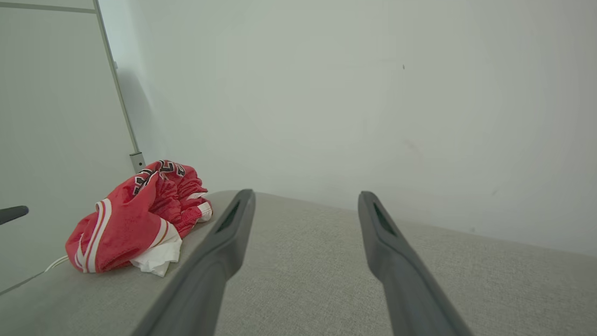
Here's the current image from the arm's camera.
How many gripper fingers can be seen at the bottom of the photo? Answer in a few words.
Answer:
Two
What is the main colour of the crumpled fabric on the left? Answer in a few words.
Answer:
Red
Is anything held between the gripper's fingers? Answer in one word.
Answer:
No
Which sits in front relative to the camera, the point at (430, 313) or the garment located at (132, 219)? Answer in a sentence.
Answer:
The point at (430, 313) is closer.
